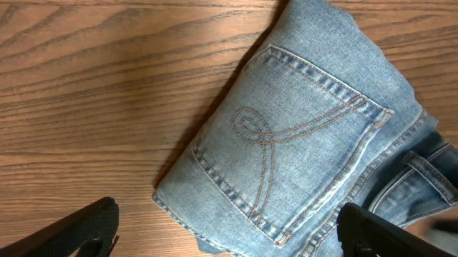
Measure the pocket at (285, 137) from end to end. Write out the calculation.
Physical span ≈ 12.9 cm
Edge pixels: (237, 207), (329, 75)
Span in the image = sqrt((329 - 237)^2 + (207 - 75)^2) = 161 px
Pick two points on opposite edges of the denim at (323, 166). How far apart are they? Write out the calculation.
Physical span ≈ 19.8 cm
Edge pixels: (226, 97), (406, 225)
Span in the image = sqrt((406 - 226)^2 + (225 - 97)^2) = 221 px
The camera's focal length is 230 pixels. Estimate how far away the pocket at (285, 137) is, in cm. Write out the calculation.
Distance from the camera = focal length * physical span / span in the image = 230 * 12.9 / 161 = 18.4 cm
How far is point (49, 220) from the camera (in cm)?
24.7
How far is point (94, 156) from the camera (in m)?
0.224
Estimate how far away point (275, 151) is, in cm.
18.4
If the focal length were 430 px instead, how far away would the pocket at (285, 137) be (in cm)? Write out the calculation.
Distance from the camera = focal length * physical span / span in the image = 430 * 12.9 / 161 = 34.5 cm
